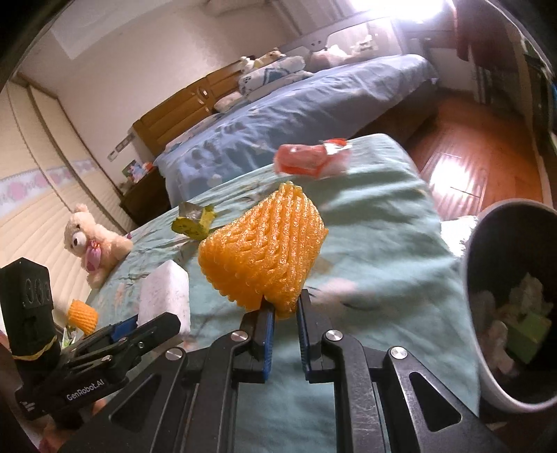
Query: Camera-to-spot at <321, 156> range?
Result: about 22.8 centimetres
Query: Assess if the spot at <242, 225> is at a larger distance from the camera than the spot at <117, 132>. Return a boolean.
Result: false
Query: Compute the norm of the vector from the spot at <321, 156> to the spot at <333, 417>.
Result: about 24.0 centimetres
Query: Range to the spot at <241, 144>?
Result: about 52.0 centimetres
